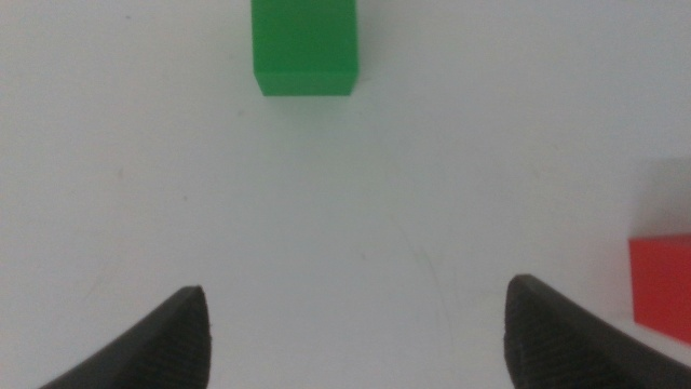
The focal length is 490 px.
### How far must the end effector move forward until its tips are level with the green block @ (303, 28)? Reply in plain English.
It's 150 millimetres.

### Are you pointing at the green block @ (303, 28) closely enough that the miss is under 30 millimetres?
no

### Is the red cube @ (661, 253) less than 400 millimetres from where the fingers end?
yes

